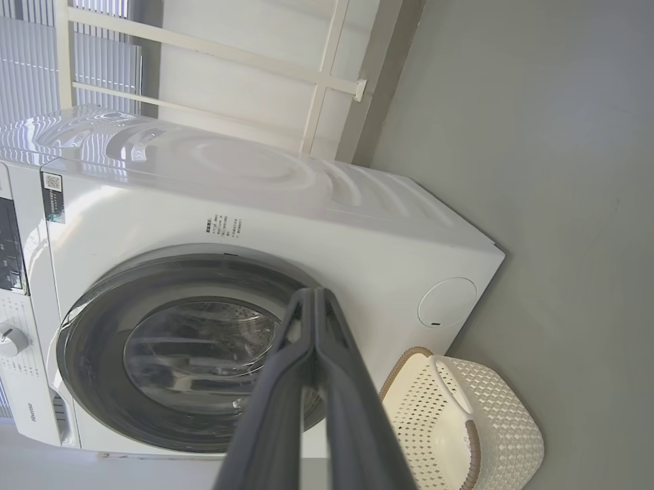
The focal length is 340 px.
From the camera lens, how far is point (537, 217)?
1.720ft

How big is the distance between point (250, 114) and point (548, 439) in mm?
1044

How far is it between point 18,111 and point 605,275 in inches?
57.41

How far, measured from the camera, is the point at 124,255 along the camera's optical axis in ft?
1.372

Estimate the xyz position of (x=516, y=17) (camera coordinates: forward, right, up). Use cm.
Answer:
(62.7, 34.9, 42.0)

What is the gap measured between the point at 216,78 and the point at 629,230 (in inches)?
40.09

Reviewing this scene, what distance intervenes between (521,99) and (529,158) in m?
0.115

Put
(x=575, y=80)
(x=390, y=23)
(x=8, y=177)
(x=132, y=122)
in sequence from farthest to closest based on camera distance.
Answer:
(x=390, y=23) > (x=132, y=122) > (x=575, y=80) > (x=8, y=177)

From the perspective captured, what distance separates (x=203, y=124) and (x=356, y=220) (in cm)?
78.4

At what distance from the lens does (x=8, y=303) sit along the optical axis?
1.432ft

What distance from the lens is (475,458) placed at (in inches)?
14.99

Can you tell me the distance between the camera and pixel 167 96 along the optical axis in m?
0.979

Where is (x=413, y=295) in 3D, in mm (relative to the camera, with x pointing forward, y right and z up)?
(537, 134, -80)

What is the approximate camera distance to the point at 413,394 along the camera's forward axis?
2.031 feet

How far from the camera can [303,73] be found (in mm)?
1001

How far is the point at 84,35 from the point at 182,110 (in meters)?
0.315

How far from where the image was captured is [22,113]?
37.30 inches

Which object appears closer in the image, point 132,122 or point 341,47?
point 132,122

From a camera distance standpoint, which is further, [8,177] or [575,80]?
[575,80]

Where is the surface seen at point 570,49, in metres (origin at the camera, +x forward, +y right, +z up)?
(0.509, 0.361, 0.291)

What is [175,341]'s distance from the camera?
0.524 m

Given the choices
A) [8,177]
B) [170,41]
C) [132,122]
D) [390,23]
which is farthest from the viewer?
[390,23]

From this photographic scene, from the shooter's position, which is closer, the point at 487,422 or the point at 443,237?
the point at 487,422
